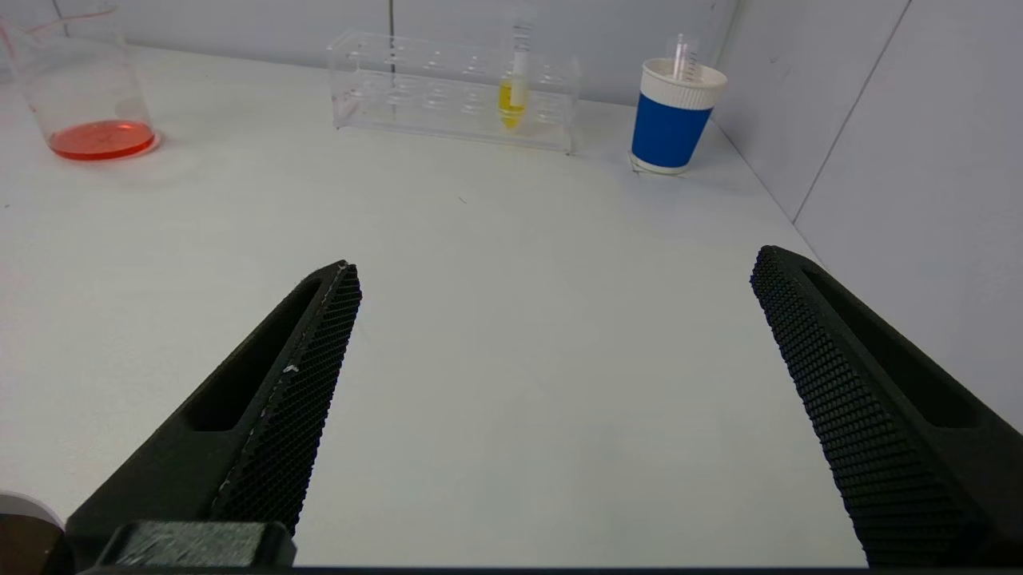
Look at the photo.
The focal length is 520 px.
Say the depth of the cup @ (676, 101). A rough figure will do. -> approximately 46 cm
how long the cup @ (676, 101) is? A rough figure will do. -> approximately 9 cm
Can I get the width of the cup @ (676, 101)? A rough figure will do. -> approximately 6 cm
